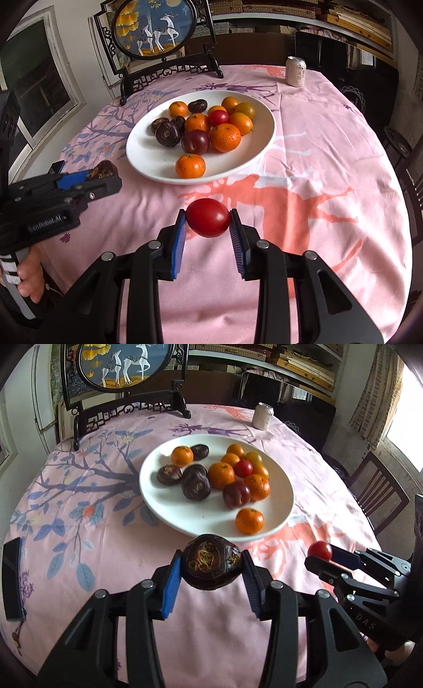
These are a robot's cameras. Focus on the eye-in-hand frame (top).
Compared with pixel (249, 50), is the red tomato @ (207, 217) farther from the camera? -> no
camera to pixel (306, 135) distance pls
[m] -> Roughly 0.245 m from the viewpoint.
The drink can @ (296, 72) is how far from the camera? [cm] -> 35.6 cm from the camera.
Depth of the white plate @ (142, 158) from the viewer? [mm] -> It's 248 mm away.
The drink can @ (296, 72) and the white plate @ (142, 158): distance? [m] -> They're about 0.464 m apart.
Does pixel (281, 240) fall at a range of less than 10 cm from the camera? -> no
